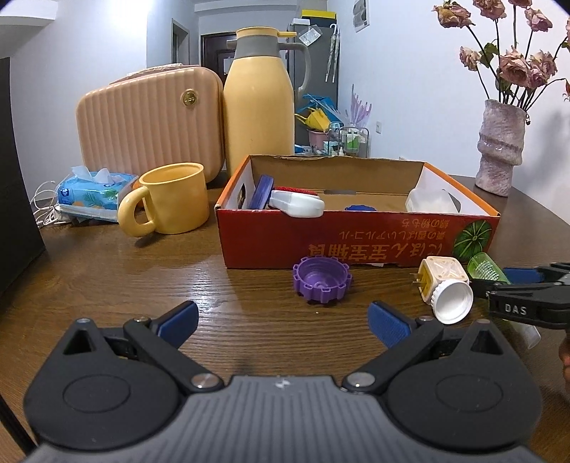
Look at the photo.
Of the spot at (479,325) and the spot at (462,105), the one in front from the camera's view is the spot at (479,325).
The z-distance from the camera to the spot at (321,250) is 26.7 cm.
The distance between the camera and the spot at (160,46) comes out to 220.7 cm.
